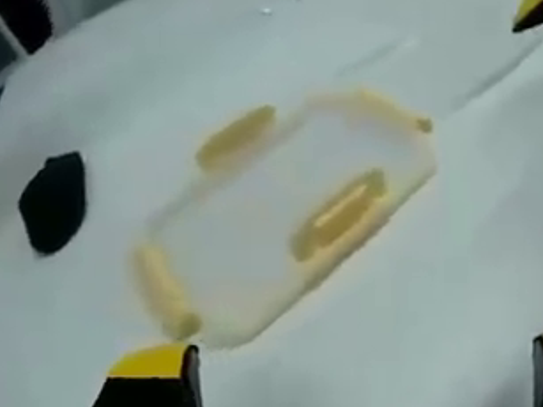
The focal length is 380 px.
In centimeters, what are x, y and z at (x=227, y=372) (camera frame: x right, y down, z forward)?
(-2.5, 8.2, 17.1)

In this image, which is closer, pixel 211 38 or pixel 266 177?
pixel 266 177

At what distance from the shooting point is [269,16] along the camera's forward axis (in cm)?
46.4

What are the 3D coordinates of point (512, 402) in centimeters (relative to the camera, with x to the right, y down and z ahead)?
(9.5, 8.9, 11.9)

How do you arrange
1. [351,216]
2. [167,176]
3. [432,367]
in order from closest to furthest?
[432,367], [351,216], [167,176]

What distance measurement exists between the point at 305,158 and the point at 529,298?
0.166 meters

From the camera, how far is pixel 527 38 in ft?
0.956

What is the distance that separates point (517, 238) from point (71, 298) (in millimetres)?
282

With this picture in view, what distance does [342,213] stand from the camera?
175 millimetres

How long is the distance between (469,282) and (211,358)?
134 mm

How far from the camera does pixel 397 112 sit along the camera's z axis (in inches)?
9.74

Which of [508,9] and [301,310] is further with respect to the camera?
[508,9]

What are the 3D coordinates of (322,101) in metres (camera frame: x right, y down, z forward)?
(0.040, -0.082, 0.293)

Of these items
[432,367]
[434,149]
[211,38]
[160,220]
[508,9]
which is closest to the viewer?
[432,367]

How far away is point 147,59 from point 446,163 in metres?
0.422

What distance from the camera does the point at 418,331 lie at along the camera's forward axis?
156 millimetres

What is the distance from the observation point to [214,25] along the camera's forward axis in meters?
0.494

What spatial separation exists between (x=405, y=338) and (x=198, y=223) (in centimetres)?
14.4

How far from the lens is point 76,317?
0.219 meters

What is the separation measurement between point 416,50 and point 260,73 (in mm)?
153

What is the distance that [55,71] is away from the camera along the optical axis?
617 millimetres

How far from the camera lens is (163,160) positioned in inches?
11.79

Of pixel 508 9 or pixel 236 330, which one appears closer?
pixel 236 330
